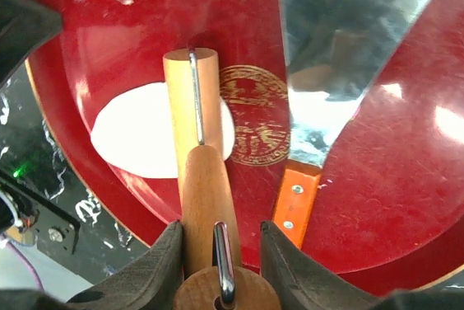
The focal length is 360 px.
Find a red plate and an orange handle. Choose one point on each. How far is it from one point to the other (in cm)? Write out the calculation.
Red plate: at (445, 151), depth ≈ 19.1 cm
Orange handle: at (293, 206), depth ≈ 23.9 cm
Gap in the image plane ≈ 8.1 cm
Depth gap = 23.9 − 19.1 = 4.8 cm
Distance = √(gap in the image plane² + depth gap²) = √(8.1² + 4.8²) = 9.4 cm
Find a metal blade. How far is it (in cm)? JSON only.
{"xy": [348, 17], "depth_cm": 17.3}
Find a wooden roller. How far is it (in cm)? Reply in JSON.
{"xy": [203, 178], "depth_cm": 16.7}
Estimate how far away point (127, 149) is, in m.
0.269
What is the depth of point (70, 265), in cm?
46.0
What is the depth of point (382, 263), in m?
0.251
